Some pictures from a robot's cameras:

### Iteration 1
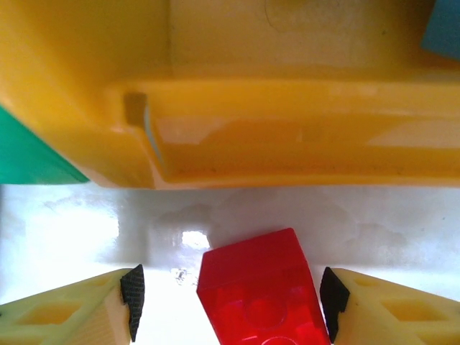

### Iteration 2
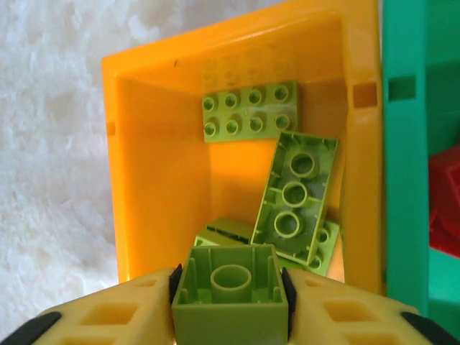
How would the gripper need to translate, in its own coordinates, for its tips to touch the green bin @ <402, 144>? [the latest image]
50 mm to the right / 45 mm up / 8 mm forward.
